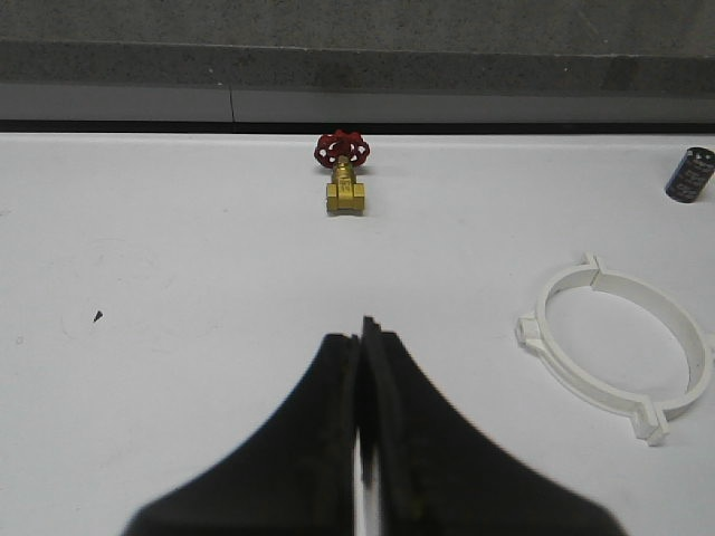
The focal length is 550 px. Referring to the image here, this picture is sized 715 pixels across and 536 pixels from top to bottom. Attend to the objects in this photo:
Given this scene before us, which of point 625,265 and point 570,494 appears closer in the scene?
point 570,494

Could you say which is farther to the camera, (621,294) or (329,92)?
(329,92)

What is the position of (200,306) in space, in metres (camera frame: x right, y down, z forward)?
(-0.120, 0.048, 0.417)

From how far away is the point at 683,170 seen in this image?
50.9 cm

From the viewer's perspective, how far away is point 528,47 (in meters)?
0.52

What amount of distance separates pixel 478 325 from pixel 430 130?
255 mm

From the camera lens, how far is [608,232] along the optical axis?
48.6cm

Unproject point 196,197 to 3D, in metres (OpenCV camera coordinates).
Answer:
(-0.149, -0.042, 0.504)

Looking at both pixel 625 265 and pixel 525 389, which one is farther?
pixel 625 265

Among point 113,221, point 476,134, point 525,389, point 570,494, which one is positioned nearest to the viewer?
point 570,494

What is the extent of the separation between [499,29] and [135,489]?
1.634 feet

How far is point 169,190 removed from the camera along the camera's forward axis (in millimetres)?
508

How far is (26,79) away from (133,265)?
9.11 inches

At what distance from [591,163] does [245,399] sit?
408 millimetres

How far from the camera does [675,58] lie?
54.4 centimetres

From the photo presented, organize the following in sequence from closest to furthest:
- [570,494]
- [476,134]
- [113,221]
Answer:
[570,494] → [113,221] → [476,134]

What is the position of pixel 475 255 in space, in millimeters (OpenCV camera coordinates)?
(100, 10, 467)

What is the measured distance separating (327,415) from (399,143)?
510 millimetres

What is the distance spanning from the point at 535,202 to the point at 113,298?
1.222ft

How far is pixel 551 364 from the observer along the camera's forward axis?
1.273ft

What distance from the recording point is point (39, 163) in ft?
1.73

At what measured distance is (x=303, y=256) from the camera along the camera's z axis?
45.9 centimetres

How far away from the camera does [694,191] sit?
514 millimetres
